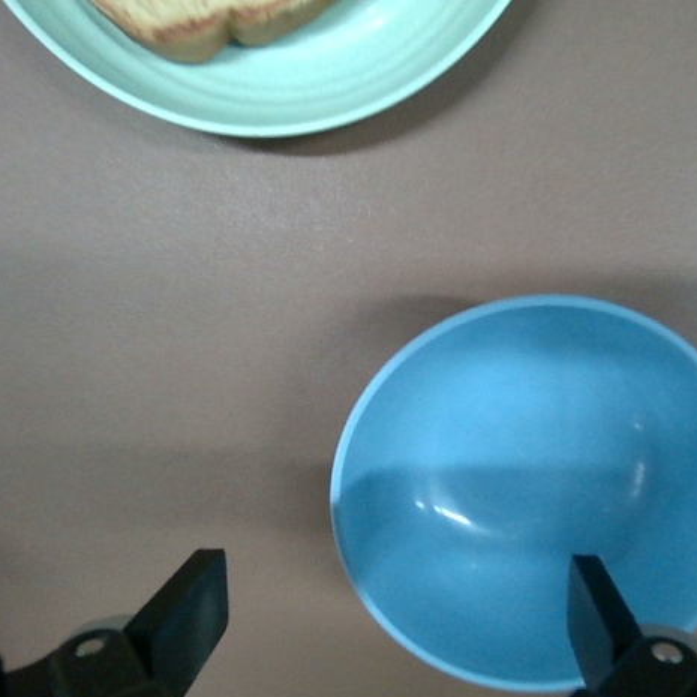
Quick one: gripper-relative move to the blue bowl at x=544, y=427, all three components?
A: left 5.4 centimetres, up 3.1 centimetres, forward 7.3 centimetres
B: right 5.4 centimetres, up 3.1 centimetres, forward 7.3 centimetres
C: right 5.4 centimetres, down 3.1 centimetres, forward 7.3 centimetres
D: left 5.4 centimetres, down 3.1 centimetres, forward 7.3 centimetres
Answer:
B
